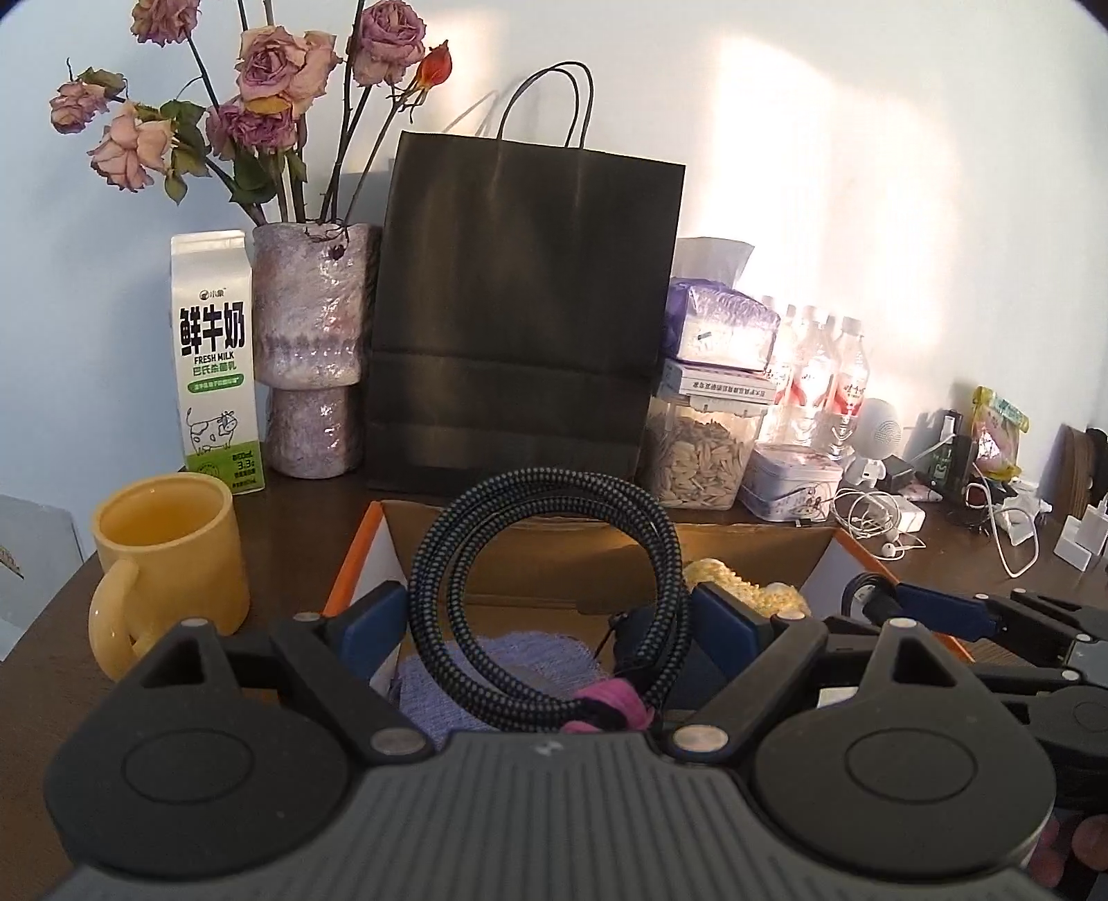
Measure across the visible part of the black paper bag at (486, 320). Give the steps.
Real size ~ 25.4 cm
Endpoints: (375, 307), (661, 341)
Size in the image = sqrt((661 - 375)**2 + (341 - 307)**2) = 288 px
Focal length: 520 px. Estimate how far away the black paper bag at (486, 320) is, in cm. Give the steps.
Distance from the camera = focal length * real size / size in the image = 520 * 25.4 / 288 = 45.9 cm
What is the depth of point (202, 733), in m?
0.050
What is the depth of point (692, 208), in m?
0.513
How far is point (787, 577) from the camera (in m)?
0.357
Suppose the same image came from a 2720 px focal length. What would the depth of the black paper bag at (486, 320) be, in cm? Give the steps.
Distance from the camera = focal length * real size / size in the image = 2720 * 25.4 / 288 = 239.9 cm
